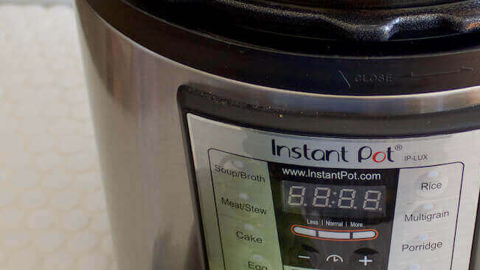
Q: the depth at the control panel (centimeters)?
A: 60.0
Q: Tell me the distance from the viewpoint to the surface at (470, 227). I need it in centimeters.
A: 61.2
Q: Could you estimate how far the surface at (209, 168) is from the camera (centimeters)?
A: 60.0
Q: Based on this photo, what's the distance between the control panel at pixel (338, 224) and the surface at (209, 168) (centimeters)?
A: 6.1
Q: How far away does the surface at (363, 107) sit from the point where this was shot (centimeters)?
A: 56.1
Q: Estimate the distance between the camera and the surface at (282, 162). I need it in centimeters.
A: 58.1
